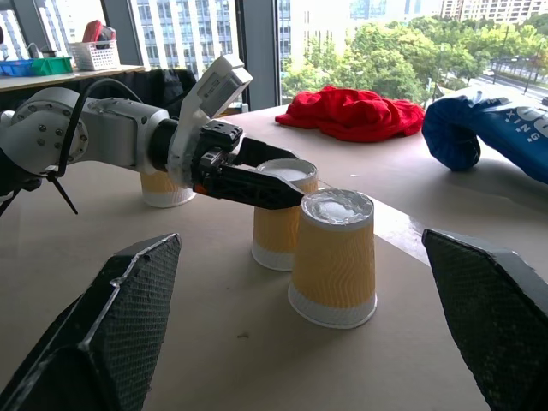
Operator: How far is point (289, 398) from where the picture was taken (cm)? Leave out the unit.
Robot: 20.3
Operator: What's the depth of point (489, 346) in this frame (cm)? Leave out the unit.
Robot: 7.1
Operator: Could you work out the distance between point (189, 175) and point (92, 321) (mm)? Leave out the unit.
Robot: 236
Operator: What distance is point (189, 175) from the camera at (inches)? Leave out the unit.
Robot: 11.4
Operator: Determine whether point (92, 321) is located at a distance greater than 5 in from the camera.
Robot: No.
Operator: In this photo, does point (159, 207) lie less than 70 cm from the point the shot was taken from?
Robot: Yes.
